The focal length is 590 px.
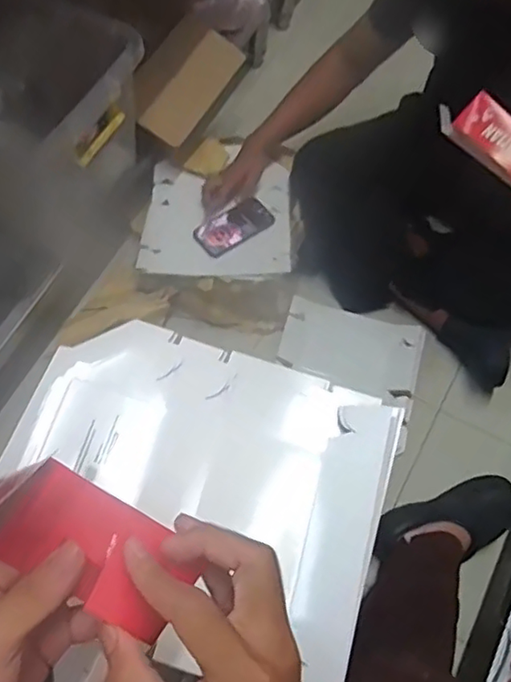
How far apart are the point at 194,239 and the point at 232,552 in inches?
38.99

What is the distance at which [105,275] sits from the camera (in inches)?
50.82

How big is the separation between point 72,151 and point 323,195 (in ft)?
1.96

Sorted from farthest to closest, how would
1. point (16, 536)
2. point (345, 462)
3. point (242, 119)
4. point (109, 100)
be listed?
point (242, 119) > point (109, 100) > point (345, 462) > point (16, 536)

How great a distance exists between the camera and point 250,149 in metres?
1.28

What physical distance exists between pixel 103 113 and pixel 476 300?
80.0 cm

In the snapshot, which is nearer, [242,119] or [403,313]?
[403,313]

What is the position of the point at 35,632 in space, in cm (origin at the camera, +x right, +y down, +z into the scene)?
(-12.2, 16.2, 30.1)

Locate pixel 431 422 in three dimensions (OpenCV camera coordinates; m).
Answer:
(0.356, 0.170, 1.223)

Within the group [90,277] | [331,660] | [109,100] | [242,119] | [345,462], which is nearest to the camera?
[331,660]

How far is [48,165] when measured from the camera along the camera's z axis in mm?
990

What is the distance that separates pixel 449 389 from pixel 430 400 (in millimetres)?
47

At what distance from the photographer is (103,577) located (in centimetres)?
28.6

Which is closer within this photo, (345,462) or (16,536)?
(16,536)

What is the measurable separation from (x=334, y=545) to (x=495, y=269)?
0.87m

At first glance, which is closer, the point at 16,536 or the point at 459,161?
the point at 16,536

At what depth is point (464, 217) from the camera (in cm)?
128.0

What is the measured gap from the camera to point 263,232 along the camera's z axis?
125.0 centimetres

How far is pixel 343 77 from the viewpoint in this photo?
1.27 m

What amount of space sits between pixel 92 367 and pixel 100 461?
100 mm

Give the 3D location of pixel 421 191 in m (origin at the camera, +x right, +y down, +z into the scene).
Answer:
(0.347, -0.311, 1.323)

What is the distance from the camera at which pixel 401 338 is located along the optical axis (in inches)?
51.00

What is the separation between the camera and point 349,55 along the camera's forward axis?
1260 mm
